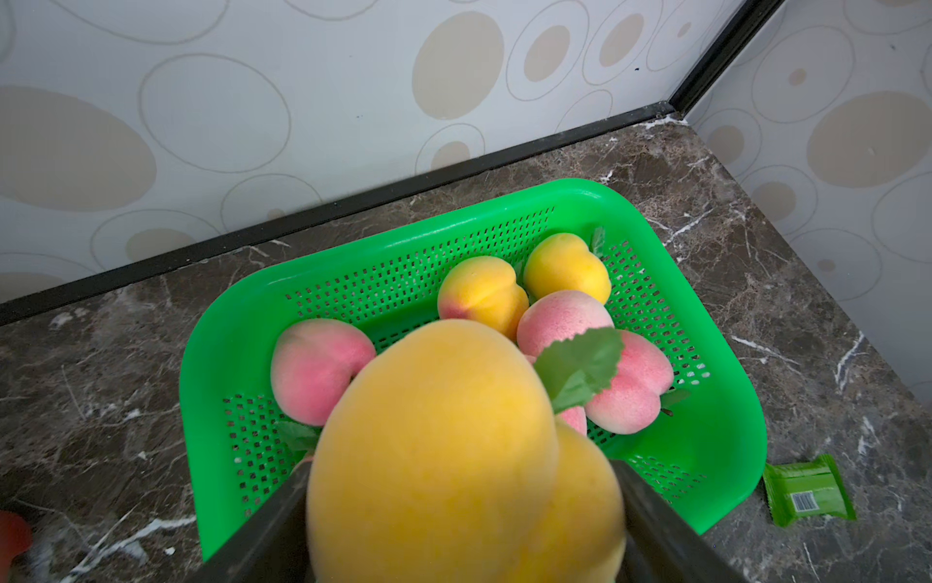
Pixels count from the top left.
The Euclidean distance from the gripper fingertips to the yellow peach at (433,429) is 0.039 metres.
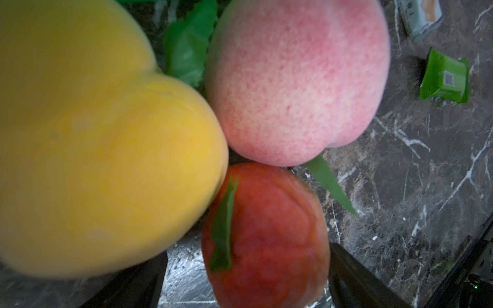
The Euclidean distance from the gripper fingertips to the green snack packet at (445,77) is 0.288 metres.
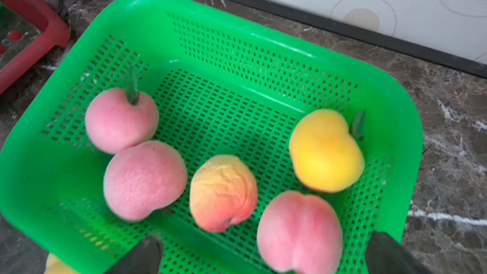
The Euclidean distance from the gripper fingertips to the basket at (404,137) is 0.169 metres.
